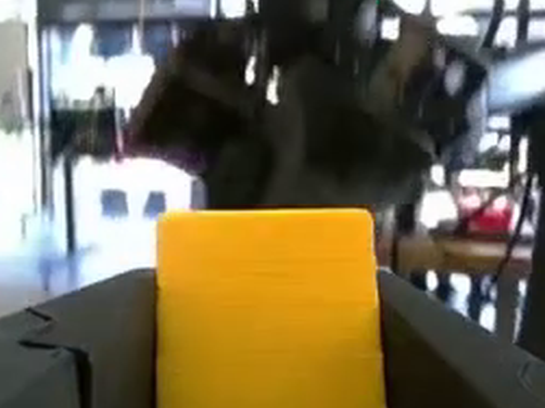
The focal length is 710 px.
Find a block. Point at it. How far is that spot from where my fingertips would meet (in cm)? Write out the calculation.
Where the fingertips would meet: pixel (256, 307), depth ≈ 11.0 cm
Block: pixel (265, 322), depth ≈ 9.2 cm
Forward = object depth - fingertip depth = 9.2 - 11.0 = -1.8 cm
Right of the fingertips ≈ 0.0 cm
Down from the fingertips ≈ -0.1 cm
Distance = sqrt(forward^2 + right^2 + down^2) = sqrt((-1.8)^2 + 0.0^2 + (-0.1)^2) = 1.8 cm
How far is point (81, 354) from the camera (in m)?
0.070
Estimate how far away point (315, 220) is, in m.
0.097
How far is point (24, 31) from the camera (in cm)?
456.6
